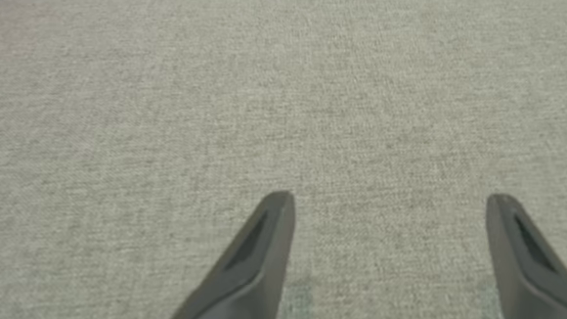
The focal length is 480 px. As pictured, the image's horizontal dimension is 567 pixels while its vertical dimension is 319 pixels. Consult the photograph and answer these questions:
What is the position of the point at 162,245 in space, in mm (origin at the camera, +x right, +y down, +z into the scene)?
(-32, 23, 136)

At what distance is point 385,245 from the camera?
0.411 feet

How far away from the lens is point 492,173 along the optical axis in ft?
0.46

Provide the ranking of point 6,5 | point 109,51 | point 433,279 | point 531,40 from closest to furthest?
point 433,279 → point 531,40 → point 109,51 → point 6,5

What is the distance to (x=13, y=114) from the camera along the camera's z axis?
0.628 ft

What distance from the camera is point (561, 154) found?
14.1 centimetres

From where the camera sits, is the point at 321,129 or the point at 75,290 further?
the point at 321,129

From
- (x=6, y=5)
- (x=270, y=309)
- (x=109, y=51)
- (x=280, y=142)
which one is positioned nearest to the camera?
(x=270, y=309)

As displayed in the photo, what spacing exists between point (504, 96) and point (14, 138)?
0.568 feet

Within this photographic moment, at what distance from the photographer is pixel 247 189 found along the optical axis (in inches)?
5.80

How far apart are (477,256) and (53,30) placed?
21.6 centimetres

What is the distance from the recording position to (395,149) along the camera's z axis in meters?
0.15

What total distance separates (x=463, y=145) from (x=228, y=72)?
97 millimetres

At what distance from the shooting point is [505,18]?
21.2cm

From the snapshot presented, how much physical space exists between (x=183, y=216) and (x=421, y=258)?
6.8cm

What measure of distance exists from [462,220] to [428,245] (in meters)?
0.01

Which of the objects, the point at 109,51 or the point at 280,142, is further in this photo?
the point at 109,51

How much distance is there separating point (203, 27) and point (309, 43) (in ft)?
0.17

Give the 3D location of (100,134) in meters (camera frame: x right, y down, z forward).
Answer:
(-0.061, -0.008, 0.176)

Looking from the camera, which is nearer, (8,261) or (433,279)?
(433,279)

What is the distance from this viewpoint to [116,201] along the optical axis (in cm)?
15.1

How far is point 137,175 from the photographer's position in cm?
15.7

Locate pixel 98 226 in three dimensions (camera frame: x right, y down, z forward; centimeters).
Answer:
(-5.1, 1.9, 14.4)
